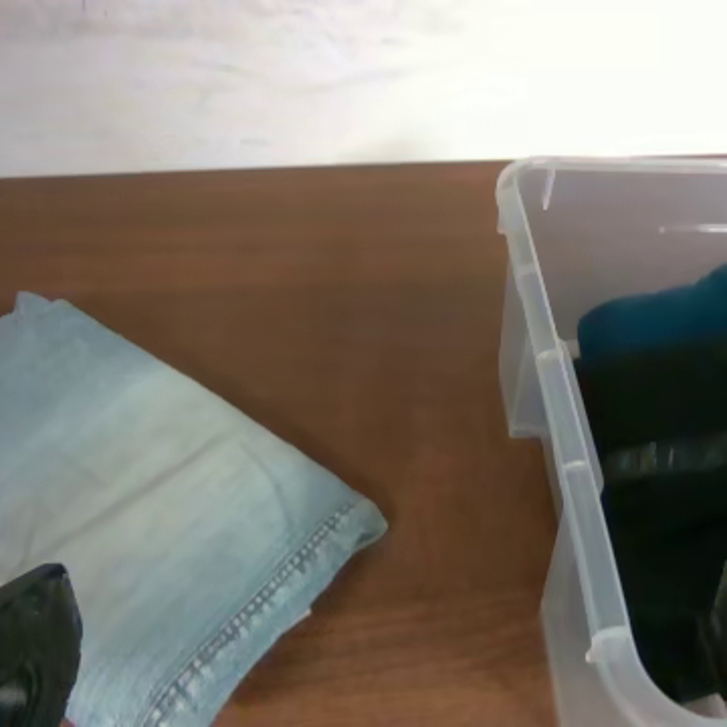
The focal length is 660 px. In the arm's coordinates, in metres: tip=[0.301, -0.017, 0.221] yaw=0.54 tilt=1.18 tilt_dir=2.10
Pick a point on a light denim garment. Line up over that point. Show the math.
Light denim garment: at (51, 453)
Going straight down, the gripper lands: below the image
Error right in the image ≈ -0.174 m
Error up in the image ≈ 0.147 m
Image right, in the arm's axes = (cos(yaw), sin(yaw)) = (cos(0.54), sin(0.54)) = (0.858, 0.514)
Image up, in the arm's axes = (-sin(yaw), cos(yaw)) = (-0.514, 0.858)
Move = error right × image right + error up × image up = -0.174 × (0.858, 0.514) + 0.147 × (-0.514, 0.858) = (-0.225, 0.037) m
Target = tip + move = (0.301, -0.017) + (-0.225, 0.037) = (0.076, 0.020) m
Distance to move = √((-0.225)² + 0.037²) = 0.228 m
Lined up before the move (within 0.02 m)? 0.228 ≥ 0.02, so no
